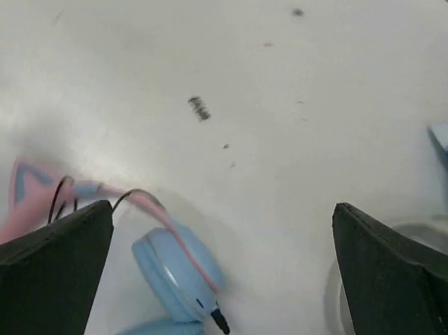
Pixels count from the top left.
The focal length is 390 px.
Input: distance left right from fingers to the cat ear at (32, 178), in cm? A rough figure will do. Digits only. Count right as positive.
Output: -18
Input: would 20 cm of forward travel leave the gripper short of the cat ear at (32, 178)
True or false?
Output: False.
